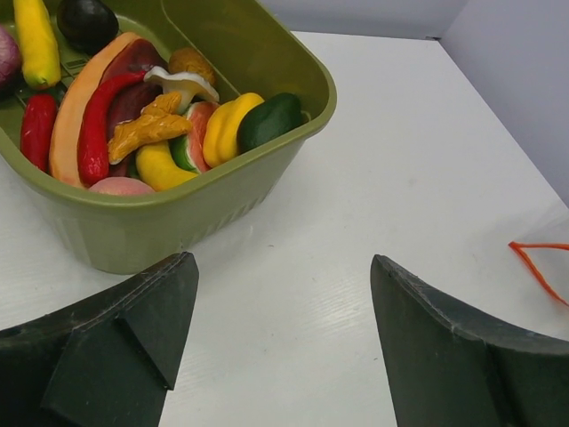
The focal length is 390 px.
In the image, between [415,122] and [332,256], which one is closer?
[332,256]

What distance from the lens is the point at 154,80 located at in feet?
1.344

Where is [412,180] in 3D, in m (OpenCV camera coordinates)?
(0.197, -0.051, 0.591)

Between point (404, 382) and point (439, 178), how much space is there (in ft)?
1.865

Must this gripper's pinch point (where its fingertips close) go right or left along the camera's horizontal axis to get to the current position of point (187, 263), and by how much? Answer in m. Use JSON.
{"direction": "left", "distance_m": 0.034}

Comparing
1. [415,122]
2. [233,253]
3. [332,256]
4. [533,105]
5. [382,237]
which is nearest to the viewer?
[233,253]

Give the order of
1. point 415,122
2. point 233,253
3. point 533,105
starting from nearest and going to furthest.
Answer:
point 233,253, point 415,122, point 533,105

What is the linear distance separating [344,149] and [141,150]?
299 millimetres

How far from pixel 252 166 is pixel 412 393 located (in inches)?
9.36

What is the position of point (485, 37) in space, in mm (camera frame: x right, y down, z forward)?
(437, -381, 824)

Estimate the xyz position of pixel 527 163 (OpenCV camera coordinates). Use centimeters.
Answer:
(47.3, -9.8, 73.4)

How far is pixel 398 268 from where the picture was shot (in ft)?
0.392

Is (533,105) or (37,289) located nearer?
(37,289)

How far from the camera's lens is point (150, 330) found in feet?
0.342

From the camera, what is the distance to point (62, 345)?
6.7cm

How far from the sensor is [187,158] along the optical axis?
15.54 inches

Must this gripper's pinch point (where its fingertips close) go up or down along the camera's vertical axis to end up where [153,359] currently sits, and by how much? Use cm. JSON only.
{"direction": "down", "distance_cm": 2.2}

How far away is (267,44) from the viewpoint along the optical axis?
41.2 centimetres

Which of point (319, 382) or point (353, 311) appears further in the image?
point (353, 311)

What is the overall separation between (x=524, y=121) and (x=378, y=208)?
479mm

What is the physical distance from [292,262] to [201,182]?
8.39 inches

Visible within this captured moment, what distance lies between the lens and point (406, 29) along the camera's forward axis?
0.857m

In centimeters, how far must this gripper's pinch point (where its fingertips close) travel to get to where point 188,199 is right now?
12.7

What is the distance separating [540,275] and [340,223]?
0.336 m

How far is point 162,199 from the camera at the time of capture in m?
0.241

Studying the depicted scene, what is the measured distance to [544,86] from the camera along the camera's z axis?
74.0 centimetres

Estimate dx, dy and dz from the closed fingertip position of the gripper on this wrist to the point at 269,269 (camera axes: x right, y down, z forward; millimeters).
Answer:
(-15, 45, 282)
